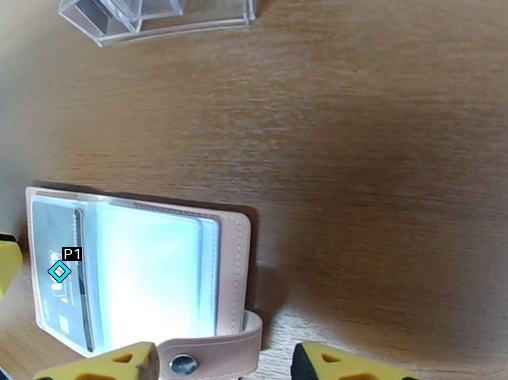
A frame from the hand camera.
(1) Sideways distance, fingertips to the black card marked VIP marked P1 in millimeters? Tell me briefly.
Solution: 110mm left or so.
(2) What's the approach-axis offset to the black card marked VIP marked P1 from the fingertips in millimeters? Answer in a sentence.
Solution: I'd say 68mm.
